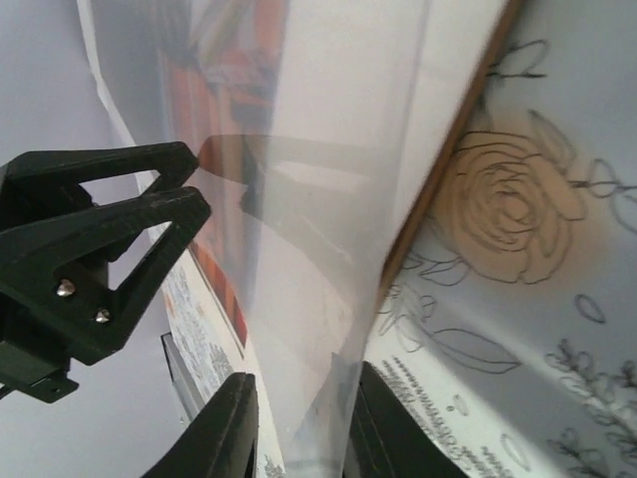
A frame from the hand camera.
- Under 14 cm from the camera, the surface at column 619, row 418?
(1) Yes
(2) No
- 1
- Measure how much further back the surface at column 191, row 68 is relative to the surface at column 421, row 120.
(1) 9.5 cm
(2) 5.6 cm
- 1
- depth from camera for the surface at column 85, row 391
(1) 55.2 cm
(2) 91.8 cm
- 1
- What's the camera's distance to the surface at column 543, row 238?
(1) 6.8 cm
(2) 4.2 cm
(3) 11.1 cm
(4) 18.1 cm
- 1
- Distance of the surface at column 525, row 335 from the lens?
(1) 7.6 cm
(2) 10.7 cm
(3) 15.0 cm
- 1
